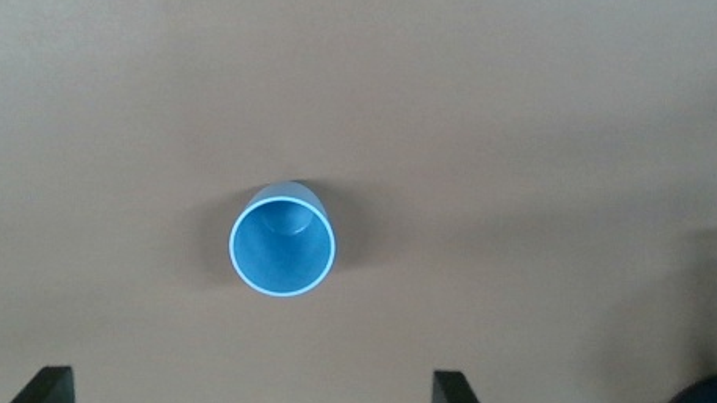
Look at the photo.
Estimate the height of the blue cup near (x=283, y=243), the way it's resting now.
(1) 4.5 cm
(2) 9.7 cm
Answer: 2
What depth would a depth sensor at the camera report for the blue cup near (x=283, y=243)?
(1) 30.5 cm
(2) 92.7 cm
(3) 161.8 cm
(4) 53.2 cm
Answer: 4
